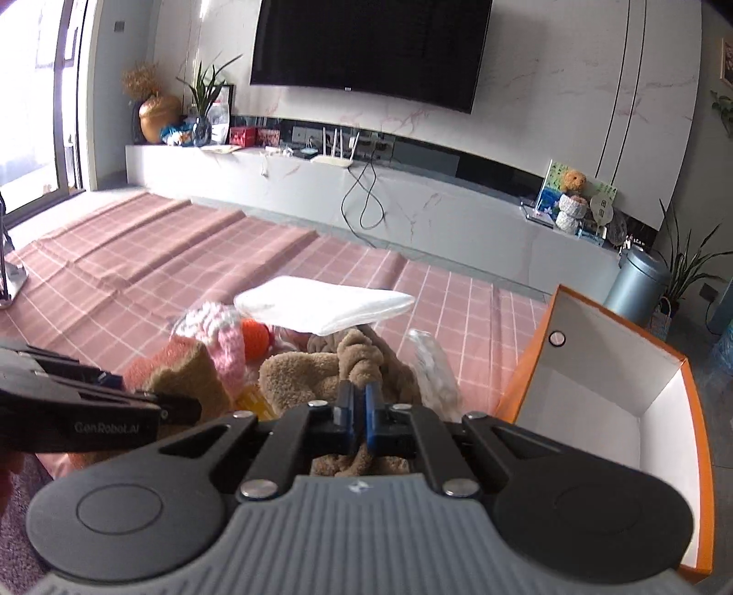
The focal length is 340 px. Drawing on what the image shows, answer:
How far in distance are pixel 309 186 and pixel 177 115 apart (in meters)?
1.263

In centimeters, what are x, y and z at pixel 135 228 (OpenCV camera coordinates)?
(-45.2, -16.0, 56.3)

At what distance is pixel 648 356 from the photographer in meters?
0.307

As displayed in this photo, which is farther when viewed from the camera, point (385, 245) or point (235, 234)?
point (385, 245)

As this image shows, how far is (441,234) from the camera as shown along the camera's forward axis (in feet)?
5.051

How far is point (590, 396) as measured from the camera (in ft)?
1.198

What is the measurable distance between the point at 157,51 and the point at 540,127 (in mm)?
2648

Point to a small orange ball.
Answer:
(257, 337)

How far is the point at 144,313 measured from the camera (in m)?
0.376

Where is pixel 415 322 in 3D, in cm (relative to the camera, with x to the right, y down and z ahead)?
(7.0, 1.9, 44.7)

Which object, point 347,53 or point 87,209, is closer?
point 347,53

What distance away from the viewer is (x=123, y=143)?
189.3 centimetres

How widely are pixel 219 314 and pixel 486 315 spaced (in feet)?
1.210

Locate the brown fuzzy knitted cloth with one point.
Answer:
[353, 362]

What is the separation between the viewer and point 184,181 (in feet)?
6.061

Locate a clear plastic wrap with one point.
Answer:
(431,366)

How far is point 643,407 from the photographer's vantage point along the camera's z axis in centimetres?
32.9

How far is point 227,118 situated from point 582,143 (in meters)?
2.026

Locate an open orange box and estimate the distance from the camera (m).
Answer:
(596, 366), 0.355 m

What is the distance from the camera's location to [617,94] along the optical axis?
3.493ft

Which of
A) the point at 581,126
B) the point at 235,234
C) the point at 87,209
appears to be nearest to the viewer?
the point at 235,234
